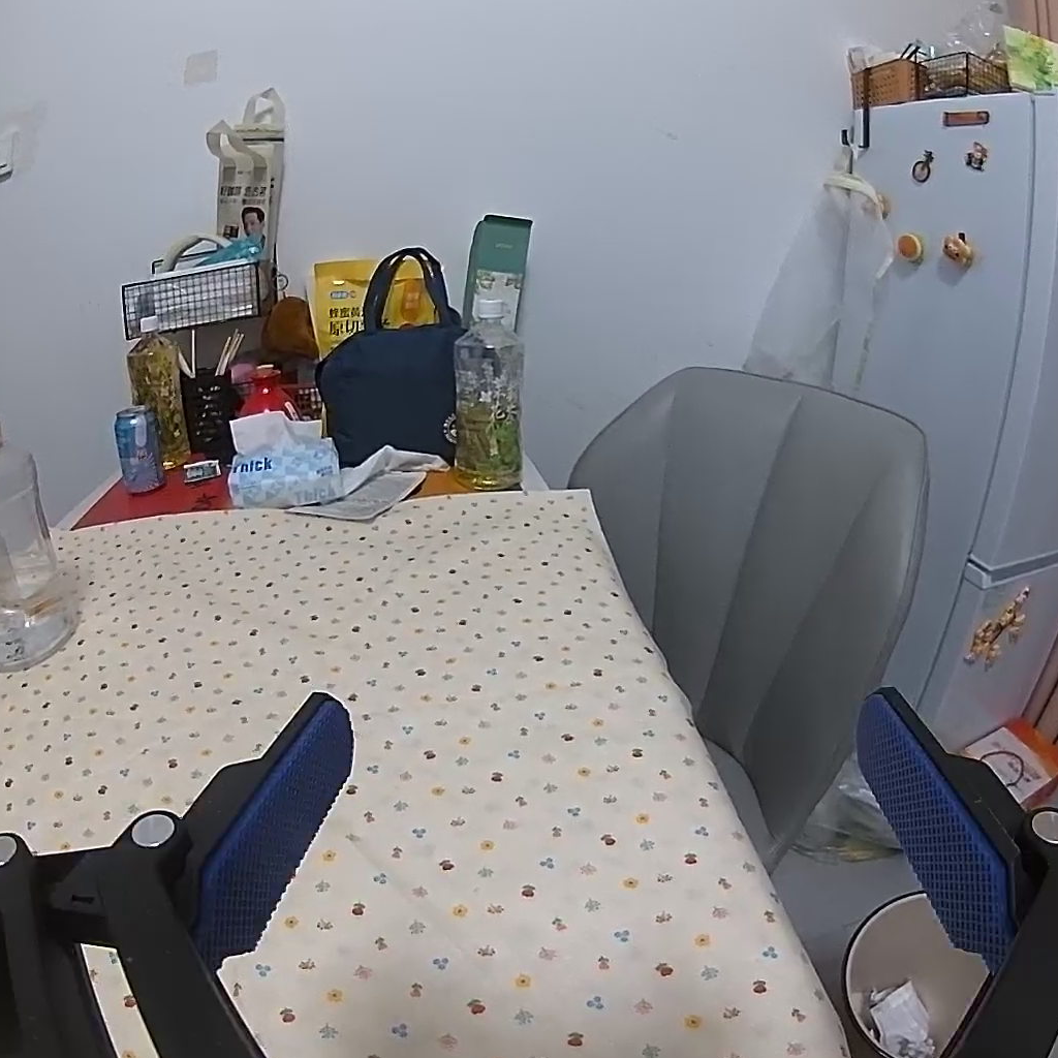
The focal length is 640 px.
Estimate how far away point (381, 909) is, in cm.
26.4
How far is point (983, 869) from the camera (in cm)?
6.3
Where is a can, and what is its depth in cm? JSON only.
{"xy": [133, 424], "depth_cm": 67.9}
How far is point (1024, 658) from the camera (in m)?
1.180
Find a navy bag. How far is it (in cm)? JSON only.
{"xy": [385, 381], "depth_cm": 78.8}
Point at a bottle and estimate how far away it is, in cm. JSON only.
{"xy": [489, 353], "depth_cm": 73.2}
